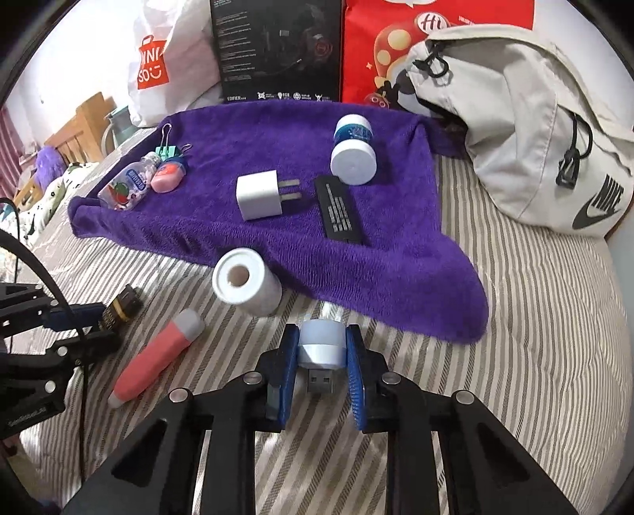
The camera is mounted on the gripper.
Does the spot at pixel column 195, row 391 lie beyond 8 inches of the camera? no
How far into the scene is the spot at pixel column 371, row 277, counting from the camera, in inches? roughly 4.4 inches
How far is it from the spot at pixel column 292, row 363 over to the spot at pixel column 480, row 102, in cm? roughly 23.5 centimeters
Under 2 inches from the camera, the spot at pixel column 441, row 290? no
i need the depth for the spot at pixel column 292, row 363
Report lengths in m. roughly 0.094 meters
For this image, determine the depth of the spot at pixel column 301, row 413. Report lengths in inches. roughly 4.1 inches
